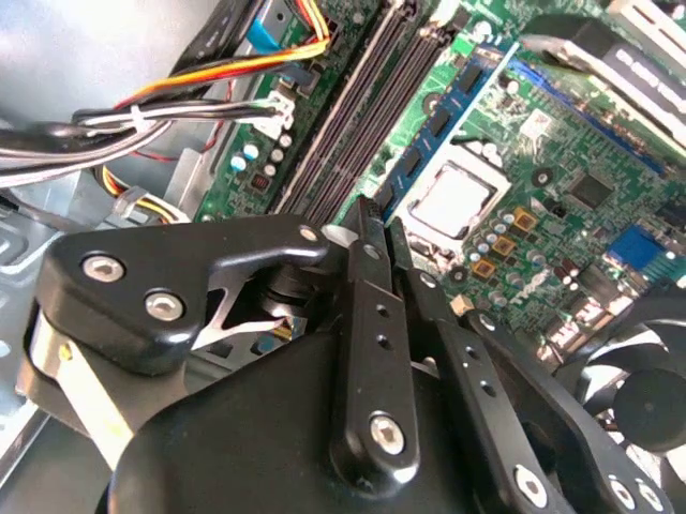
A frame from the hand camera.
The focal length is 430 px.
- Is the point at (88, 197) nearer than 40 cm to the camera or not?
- Yes.
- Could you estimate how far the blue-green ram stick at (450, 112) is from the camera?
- The blue-green ram stick at (450, 112) sits about 15.3 cm away.
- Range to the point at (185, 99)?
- Somewhere near 16.4 cm.
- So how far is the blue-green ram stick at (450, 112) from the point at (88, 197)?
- My estimate is 18.4 cm.
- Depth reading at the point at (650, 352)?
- Around 20.4 cm.
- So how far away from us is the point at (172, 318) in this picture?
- It's 7.2 cm away.
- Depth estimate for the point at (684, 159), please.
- About 15.8 cm.
